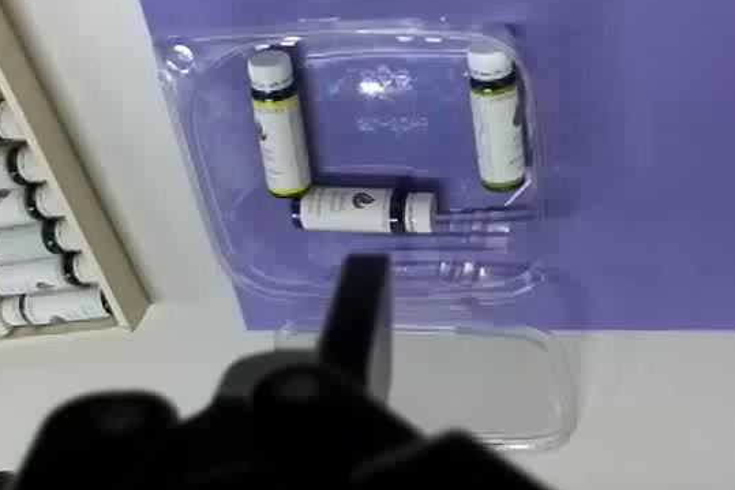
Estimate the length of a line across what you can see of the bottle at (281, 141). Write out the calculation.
True size ≈ 8.3 cm
Endpoints: (266, 48), (291, 197)
Size in the image = sqrt((291 - 266)^2 + (197 - 48)^2) = 151 px
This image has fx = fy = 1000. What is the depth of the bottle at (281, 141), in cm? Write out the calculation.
Distance from the camera = focal length * true size / size in the image = 1000 * 8.3 / 151 = 55.0 cm
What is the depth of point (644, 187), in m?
0.537
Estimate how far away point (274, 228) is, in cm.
58.6
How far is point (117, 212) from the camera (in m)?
0.599
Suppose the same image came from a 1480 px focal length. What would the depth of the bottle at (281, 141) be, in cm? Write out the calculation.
Distance from the camera = focal length * true size / size in the image = 1480 * 8.3 / 151 = 81.4 cm
